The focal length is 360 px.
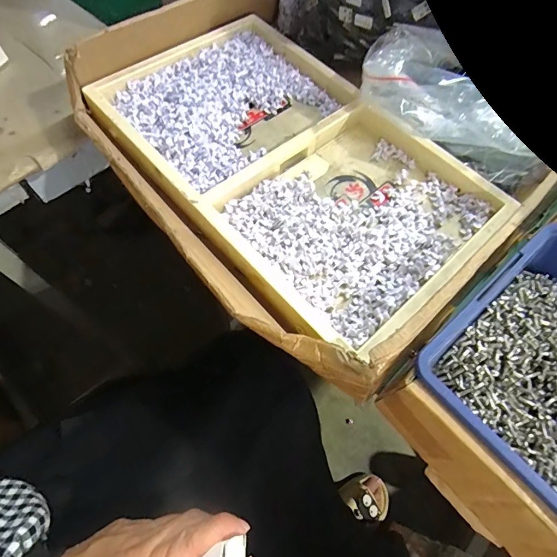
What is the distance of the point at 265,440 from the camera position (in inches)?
16.41

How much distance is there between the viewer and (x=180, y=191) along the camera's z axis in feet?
0.876

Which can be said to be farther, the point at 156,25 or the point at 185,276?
the point at 185,276

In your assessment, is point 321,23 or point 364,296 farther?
point 321,23

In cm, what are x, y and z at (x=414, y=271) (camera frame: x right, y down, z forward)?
(10.0, -0.5, 26.2)

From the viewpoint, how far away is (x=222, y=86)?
32.4 cm

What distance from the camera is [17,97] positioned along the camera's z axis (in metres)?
0.350

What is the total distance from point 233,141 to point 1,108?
23.0 cm

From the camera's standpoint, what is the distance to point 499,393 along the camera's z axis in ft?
0.655

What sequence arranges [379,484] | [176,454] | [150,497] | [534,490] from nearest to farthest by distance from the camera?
1. [534,490]
2. [150,497]
3. [176,454]
4. [379,484]

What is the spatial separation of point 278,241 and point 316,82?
18.7 centimetres

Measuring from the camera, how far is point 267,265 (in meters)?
0.256

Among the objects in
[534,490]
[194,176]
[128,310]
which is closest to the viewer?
[534,490]

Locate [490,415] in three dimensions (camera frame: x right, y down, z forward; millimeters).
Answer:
(114, 74, 192)

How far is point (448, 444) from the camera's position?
0.182 m

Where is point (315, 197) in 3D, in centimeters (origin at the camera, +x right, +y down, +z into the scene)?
(3.0, -6.5, 28.7)

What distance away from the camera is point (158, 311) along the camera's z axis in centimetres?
108.6

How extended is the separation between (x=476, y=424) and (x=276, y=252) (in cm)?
15.9

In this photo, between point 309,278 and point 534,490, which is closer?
point 534,490

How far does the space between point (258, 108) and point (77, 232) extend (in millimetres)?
987

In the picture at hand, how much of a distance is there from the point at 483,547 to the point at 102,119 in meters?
0.966

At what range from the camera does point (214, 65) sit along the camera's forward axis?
33.5cm

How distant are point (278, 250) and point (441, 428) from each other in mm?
150
